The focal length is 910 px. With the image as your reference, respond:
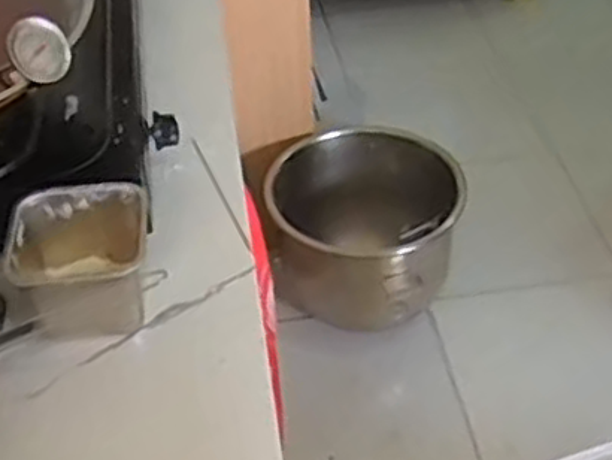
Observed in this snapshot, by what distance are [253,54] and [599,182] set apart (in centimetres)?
90.1

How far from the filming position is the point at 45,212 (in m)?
0.80

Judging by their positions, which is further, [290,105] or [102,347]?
[290,105]

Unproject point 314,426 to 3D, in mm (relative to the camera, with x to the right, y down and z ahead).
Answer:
(14, 337, 1569)

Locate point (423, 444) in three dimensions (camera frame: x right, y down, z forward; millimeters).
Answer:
(199, 364, 1562)

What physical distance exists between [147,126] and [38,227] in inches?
6.70

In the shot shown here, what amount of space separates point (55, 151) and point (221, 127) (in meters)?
0.19

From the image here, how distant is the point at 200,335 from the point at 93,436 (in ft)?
0.41

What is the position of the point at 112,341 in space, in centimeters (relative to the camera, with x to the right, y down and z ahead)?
(-16.8, 9.7, 78.7)

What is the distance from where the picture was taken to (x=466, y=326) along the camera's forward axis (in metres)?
1.66

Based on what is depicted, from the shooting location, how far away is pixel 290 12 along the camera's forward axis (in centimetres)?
154.2

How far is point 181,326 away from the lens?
2.601 ft

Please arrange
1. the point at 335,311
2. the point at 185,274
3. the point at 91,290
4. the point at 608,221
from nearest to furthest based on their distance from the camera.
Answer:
the point at 91,290, the point at 185,274, the point at 335,311, the point at 608,221

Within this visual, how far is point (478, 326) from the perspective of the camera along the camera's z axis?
166.7cm

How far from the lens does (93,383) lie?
2.542ft

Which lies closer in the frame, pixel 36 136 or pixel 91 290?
pixel 91 290

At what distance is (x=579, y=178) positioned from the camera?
2.09 metres

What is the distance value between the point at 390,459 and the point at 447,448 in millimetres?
97

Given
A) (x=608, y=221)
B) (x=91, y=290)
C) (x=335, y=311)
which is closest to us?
(x=91, y=290)

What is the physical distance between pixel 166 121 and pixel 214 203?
97 millimetres

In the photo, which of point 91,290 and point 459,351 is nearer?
point 91,290

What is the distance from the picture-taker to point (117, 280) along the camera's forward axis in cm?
74.4

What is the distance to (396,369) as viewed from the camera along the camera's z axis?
1.63m
